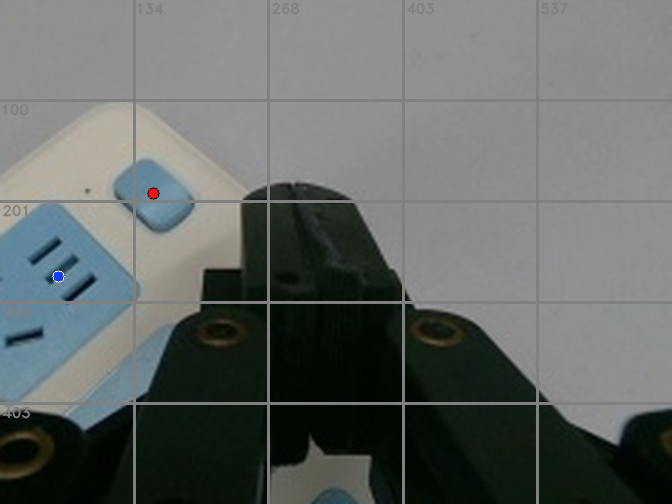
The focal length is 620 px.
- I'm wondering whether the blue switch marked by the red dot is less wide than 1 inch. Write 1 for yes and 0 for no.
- 1
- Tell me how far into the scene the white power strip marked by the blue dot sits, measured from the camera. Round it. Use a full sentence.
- The distance between the camera and the white power strip marked by the blue dot comes out to 5 inches.
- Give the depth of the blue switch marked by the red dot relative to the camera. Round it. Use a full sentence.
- The estimated depth of the blue switch marked by the red dot from the camera is 5 inches.
